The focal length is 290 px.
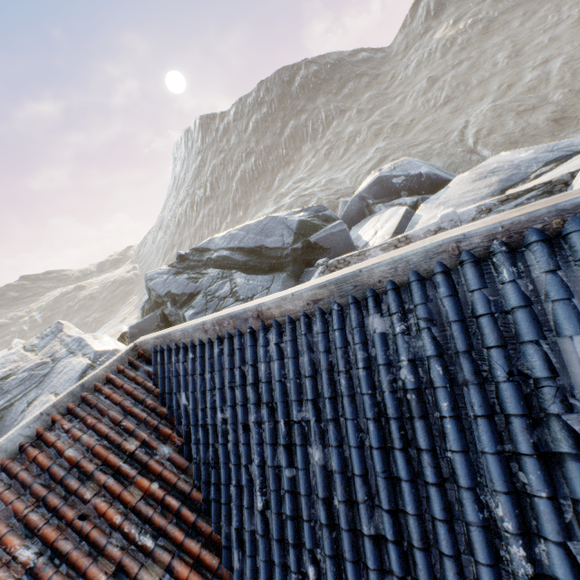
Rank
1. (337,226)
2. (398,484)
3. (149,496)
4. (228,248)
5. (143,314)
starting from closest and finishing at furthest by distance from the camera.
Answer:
(398,484)
(149,496)
(337,226)
(228,248)
(143,314)

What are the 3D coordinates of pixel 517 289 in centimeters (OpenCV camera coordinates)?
(140, 0, 178)

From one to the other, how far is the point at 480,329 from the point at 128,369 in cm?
457

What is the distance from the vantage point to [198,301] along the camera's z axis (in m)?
17.5

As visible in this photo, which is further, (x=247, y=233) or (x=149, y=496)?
(x=247, y=233)

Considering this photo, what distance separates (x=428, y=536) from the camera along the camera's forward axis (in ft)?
6.33

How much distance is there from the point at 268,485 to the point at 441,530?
1562mm

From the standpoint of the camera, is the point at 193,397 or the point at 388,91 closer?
the point at 193,397

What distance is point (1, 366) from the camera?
1616cm

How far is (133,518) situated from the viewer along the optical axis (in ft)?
10.2

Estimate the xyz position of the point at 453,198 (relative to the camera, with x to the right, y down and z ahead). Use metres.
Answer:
(9.32, -5.24, 16.53)

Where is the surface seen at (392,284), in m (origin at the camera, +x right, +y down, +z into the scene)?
(0.82, -0.05, 2.31)

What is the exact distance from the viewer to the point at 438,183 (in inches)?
788

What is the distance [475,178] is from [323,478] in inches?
770

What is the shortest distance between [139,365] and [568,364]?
4869 millimetres

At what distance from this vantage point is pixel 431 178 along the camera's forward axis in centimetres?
2009

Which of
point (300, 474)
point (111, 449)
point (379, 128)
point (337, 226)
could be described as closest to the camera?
point (300, 474)

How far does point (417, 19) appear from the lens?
78.6 metres

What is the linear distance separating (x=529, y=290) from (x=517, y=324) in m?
0.23

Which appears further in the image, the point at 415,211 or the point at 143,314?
the point at 143,314

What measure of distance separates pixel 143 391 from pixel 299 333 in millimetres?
2795

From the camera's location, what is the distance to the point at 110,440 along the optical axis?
361 cm

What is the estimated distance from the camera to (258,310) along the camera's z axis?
313 cm
